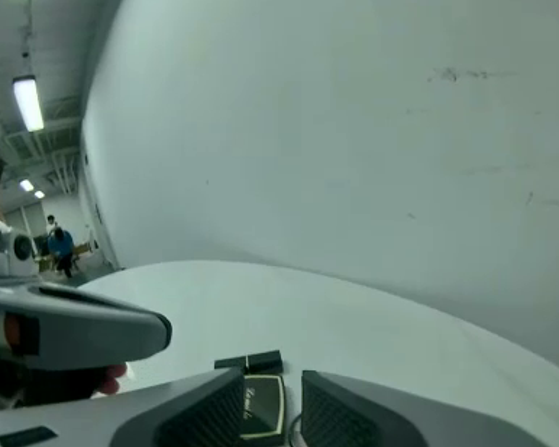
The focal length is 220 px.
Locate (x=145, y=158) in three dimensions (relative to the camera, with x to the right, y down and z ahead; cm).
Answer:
(-60.6, -31.9, 91.9)

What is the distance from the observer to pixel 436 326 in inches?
9.32

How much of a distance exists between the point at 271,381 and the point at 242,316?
156 millimetres

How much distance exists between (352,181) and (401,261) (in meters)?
0.149

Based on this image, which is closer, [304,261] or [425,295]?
[425,295]

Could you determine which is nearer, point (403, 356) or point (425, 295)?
point (403, 356)

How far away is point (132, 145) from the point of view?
1.015 meters

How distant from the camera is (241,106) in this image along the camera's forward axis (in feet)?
1.547

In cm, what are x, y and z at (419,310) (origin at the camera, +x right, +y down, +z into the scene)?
(21.0, 12.1, 27.6)

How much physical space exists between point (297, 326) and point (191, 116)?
2.059ft

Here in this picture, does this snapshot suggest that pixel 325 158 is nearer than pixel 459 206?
No

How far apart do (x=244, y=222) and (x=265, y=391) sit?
1.408 ft

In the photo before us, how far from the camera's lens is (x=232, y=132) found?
50.9cm

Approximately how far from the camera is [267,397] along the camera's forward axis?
155 mm

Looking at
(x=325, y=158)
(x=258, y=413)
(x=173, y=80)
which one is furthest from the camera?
(x=173, y=80)

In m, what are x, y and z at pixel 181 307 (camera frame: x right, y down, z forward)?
(-0.184, 0.152, 0.364)

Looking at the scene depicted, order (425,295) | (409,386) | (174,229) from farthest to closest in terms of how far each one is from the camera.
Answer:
(174,229)
(425,295)
(409,386)

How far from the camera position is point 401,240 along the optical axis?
1.028 feet

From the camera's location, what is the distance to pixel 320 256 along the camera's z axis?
1.378 ft

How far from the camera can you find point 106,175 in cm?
171.2

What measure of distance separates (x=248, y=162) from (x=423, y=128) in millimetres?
349

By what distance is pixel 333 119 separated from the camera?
1.140 feet

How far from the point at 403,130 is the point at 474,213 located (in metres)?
0.147
